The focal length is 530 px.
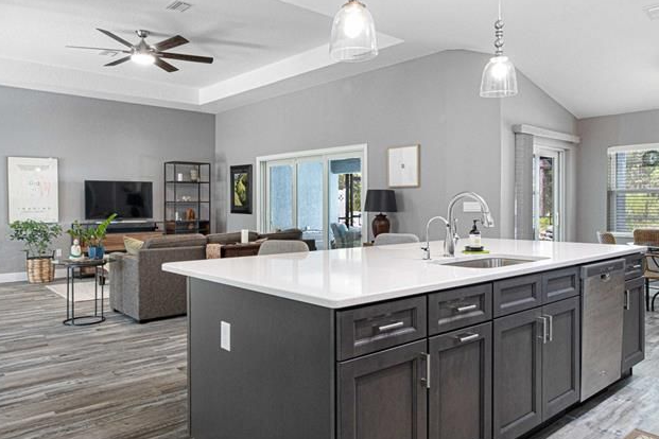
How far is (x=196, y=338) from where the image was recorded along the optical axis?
8.19 ft

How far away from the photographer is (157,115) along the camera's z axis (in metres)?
9.42

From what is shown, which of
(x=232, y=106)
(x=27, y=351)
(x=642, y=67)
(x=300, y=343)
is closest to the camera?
(x=300, y=343)

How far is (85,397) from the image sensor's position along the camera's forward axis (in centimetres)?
335

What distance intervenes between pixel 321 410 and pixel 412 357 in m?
0.41

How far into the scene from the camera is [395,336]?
1.96 meters

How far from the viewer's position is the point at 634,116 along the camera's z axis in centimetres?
677

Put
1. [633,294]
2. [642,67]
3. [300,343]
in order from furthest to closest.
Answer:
1. [642,67]
2. [633,294]
3. [300,343]

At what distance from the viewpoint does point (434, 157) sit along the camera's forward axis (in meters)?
6.03

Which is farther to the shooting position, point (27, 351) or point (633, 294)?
point (27, 351)

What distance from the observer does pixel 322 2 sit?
4287mm

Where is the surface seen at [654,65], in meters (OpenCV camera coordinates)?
(3.32, -1.58, 5.43)

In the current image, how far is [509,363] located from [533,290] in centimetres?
39

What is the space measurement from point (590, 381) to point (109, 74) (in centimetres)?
774

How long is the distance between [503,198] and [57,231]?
663 centimetres

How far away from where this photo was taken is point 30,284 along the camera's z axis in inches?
305

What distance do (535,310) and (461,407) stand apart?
705 mm

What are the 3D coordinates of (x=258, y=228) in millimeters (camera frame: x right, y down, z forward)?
(-1205, 150, 8983)

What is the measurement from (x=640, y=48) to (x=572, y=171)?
2.28 metres

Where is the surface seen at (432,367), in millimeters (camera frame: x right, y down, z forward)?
(401, 577, 2083)

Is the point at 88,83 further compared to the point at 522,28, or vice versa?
the point at 88,83

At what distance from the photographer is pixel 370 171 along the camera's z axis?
6870 mm

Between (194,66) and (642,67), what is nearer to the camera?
(642,67)
